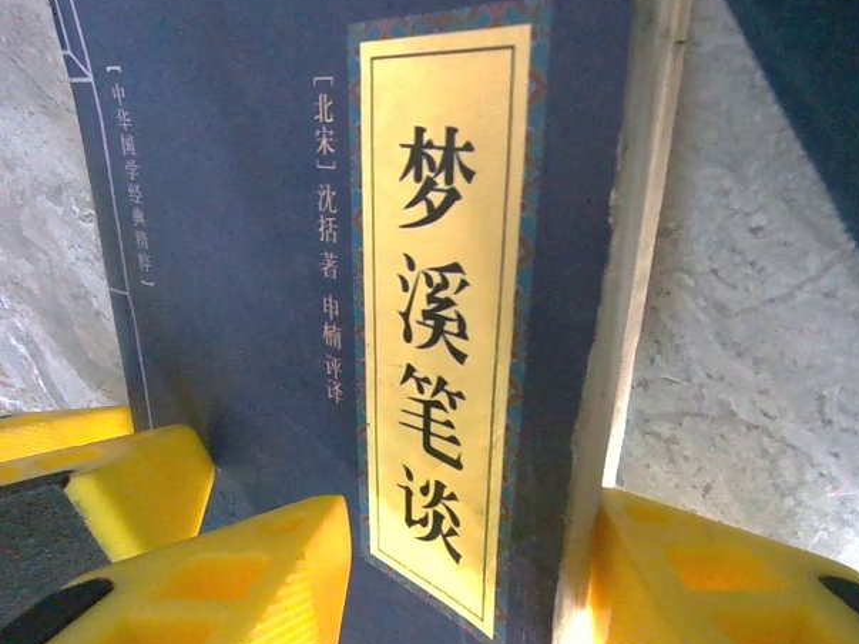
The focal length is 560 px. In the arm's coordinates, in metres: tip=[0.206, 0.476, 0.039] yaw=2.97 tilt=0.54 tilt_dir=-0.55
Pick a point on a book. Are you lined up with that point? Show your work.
Book: pixel (352, 165)
Spot straight below the gripper: (474, 508)
Error right in the picture ≈ -0.023 m
Error up in the picture ≈ 0.058 m
Picture right, in the arm's axes = (cos(yaw), sin(yaw)) = (cos(2.97), sin(2.97)) = (-0.985, 0.171)
Picture up, in the arm's axes = (-sin(yaw), cos(yaw)) = (-0.171, -0.985)
Move = error right × picture right + error up × picture up = -0.023 × (-0.985, 0.171) + 0.058 × (-0.171, -0.985) = (0.013, -0.061) m
Goal = tip + move = (0.206, 0.476) + (0.013, -0.061) = (0.219, 0.415) m
Length of the move = √(0.013² + (-0.061)²) = 0.062 m
Lined up (within 0.02 m)? 0.062 ≥ 0.02, so no
